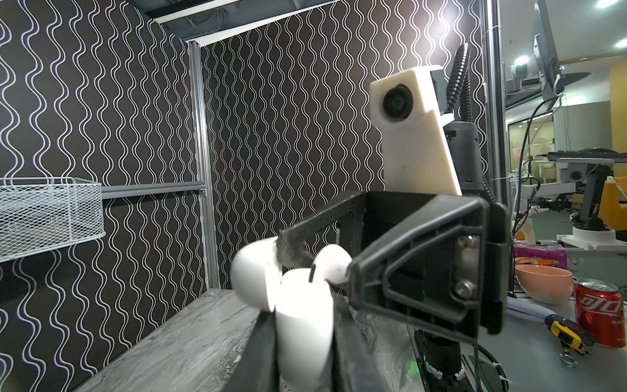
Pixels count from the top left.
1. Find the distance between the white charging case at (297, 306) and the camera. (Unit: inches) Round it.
3 inches
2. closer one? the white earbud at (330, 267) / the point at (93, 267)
the white earbud at (330, 267)
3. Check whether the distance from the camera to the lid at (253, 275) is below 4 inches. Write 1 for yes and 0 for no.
1
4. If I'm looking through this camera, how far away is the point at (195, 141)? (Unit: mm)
909 millimetres
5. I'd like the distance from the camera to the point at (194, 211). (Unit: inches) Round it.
35 inches
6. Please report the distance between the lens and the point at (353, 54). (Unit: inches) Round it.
29 inches
